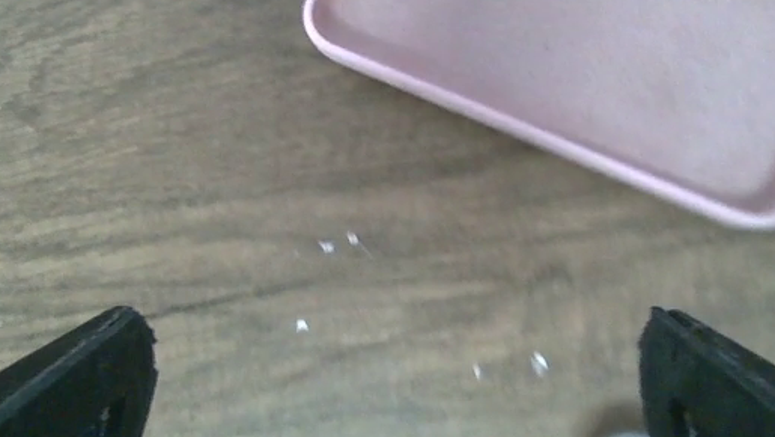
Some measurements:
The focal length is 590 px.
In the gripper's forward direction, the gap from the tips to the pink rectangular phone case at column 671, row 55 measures 9.4 cm.
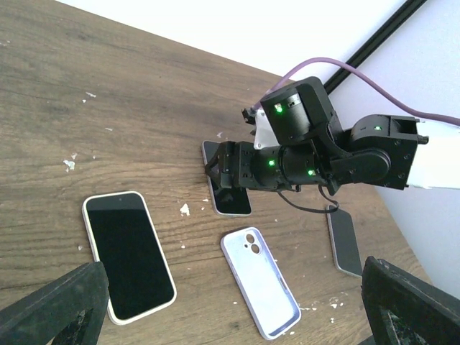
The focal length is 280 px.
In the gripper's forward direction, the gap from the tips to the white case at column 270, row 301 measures 21.8 cm.
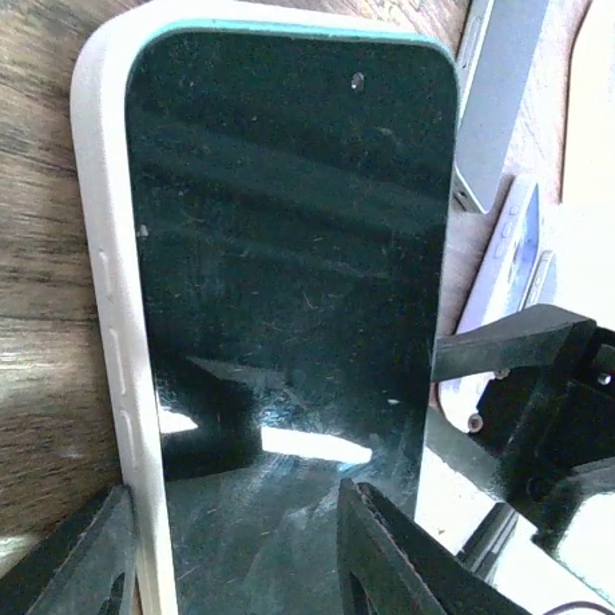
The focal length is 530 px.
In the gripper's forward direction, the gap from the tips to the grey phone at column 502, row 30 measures 15.8 cm.
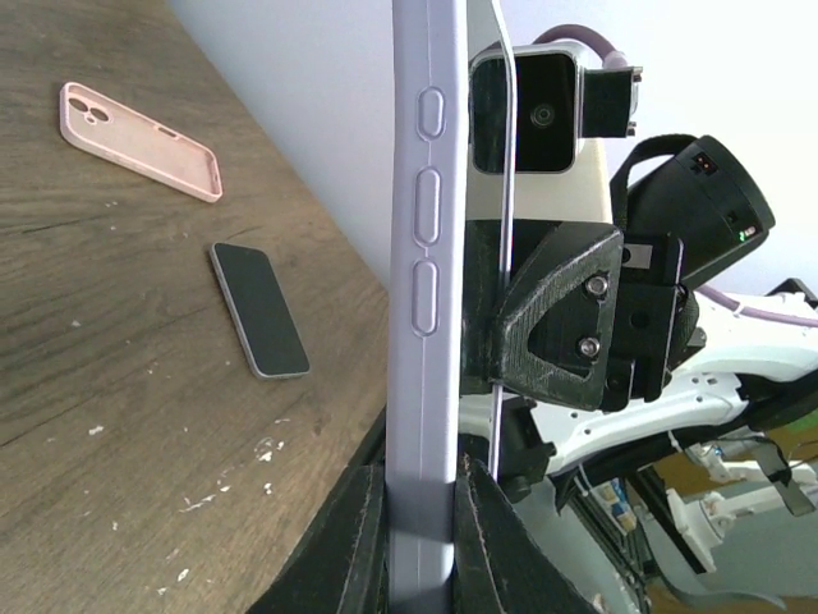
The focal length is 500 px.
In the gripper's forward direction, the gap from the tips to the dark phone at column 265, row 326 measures 35.7 cm.
